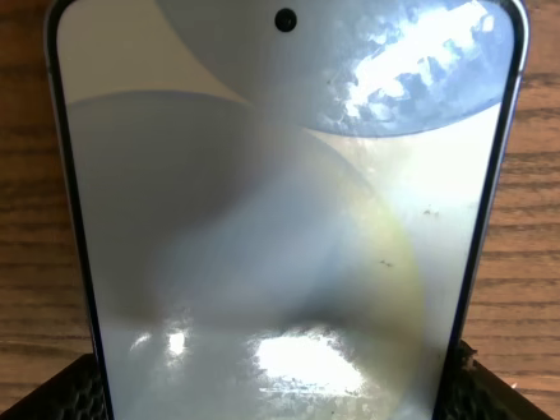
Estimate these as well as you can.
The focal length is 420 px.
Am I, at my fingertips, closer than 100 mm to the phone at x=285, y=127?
yes
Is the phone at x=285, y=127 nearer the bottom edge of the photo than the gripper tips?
no
